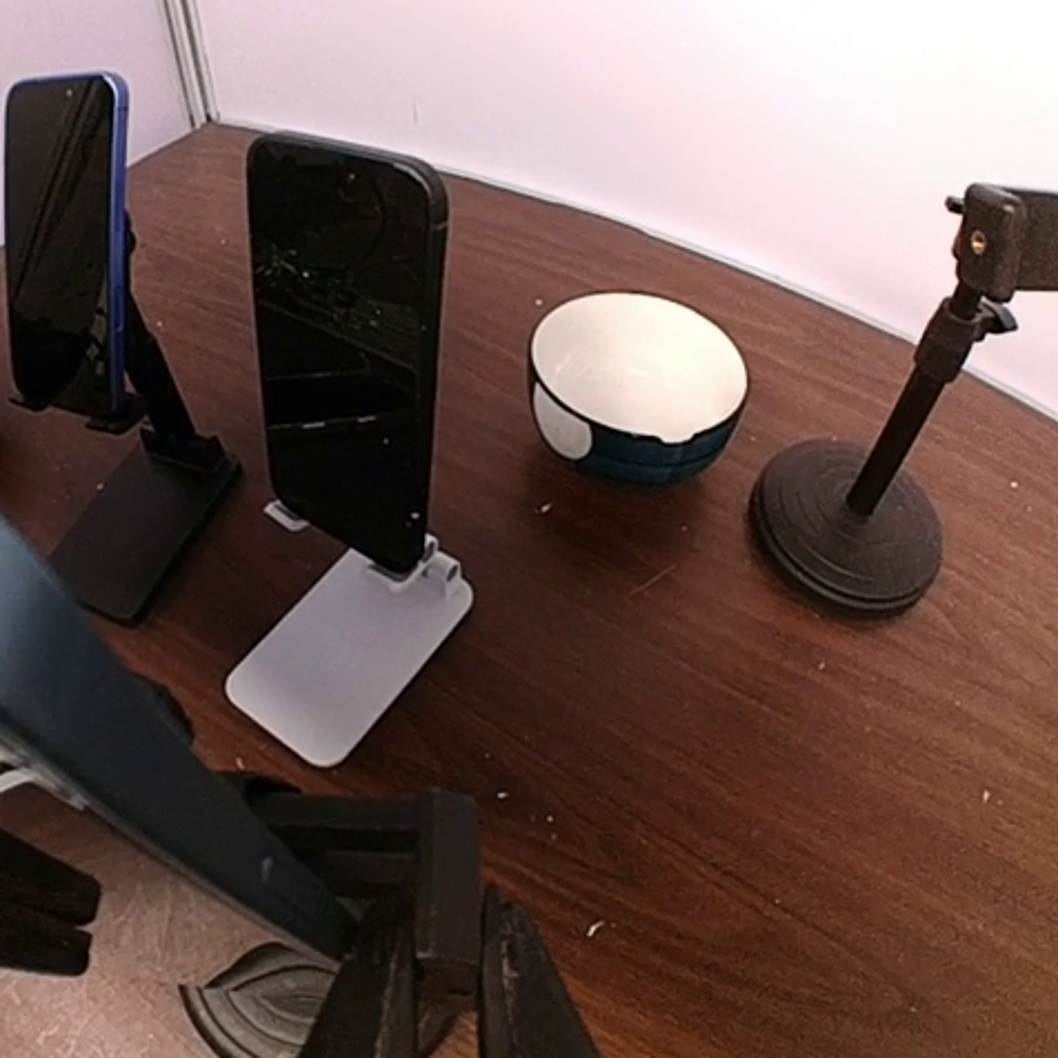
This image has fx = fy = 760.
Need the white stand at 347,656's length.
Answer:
About 0.110 m
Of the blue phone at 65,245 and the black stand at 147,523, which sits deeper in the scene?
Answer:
The black stand
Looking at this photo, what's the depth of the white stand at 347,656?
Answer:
About 0.332 m
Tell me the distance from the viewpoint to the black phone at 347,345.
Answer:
About 0.223 m
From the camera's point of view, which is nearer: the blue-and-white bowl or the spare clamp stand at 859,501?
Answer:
The spare clamp stand
